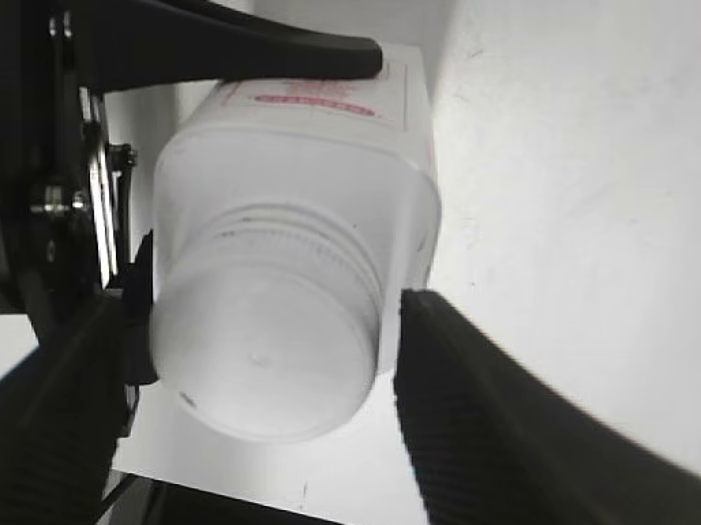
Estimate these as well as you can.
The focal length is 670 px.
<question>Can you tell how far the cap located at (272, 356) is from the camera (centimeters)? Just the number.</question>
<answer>11.5</answer>
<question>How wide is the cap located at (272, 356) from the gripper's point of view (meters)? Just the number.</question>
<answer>0.040</answer>
